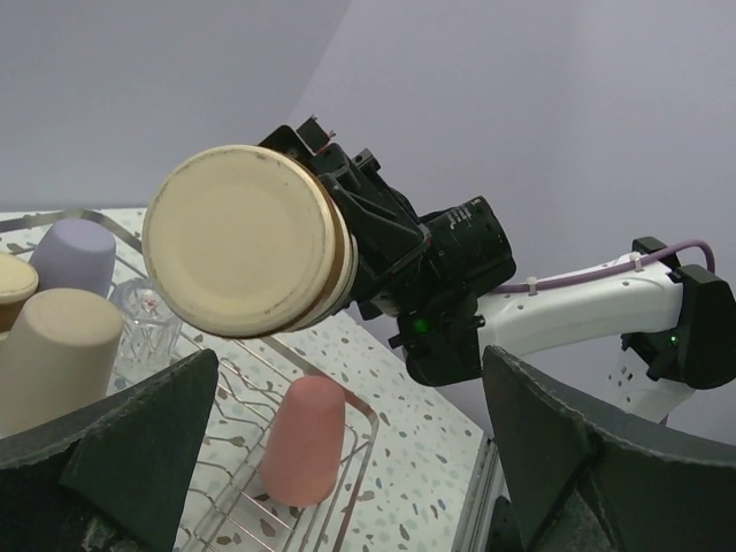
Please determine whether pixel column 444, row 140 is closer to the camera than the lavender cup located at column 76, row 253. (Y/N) N
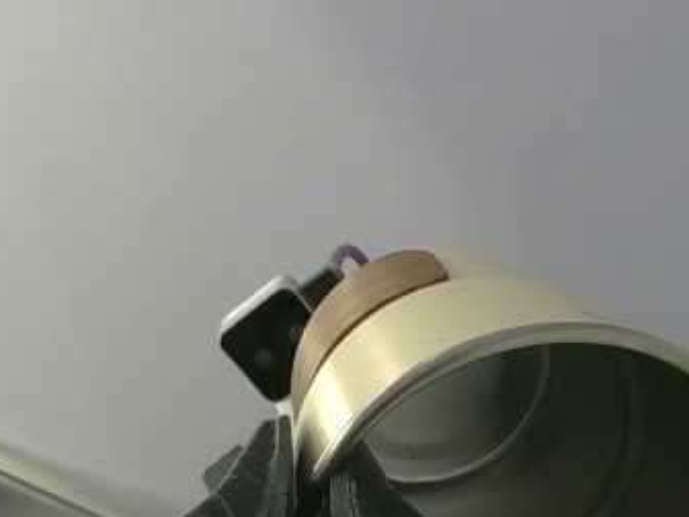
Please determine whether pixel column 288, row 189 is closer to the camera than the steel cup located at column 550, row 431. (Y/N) N
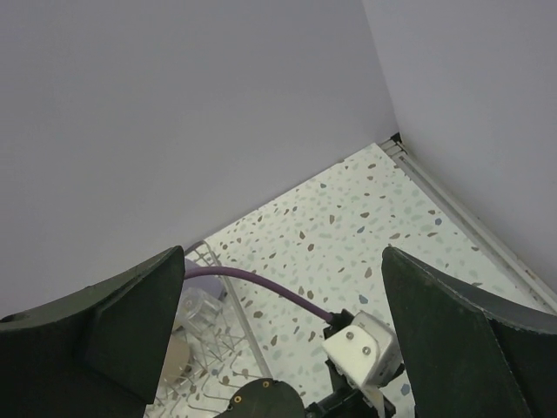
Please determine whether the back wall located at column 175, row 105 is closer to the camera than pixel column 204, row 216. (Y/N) Y
